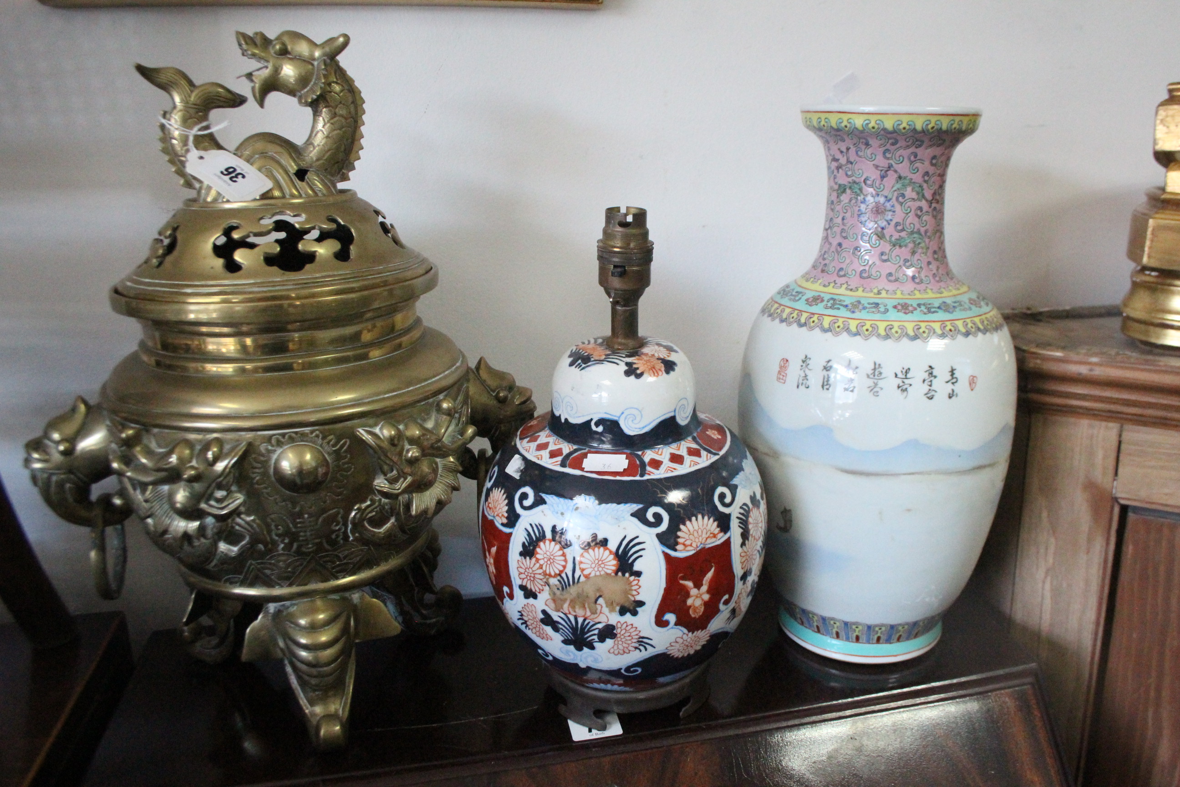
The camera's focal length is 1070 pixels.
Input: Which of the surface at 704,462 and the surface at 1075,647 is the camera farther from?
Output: The surface at 1075,647, it's more distant.
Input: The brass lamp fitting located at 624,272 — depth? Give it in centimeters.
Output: About 66.6 cm.
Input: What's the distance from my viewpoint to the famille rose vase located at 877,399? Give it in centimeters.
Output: Estimated at 68.3 cm.
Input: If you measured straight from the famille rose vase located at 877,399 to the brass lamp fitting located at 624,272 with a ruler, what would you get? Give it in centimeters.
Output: I'd say 18.1 cm.
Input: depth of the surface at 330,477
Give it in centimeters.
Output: Somewhere near 61.7 cm.
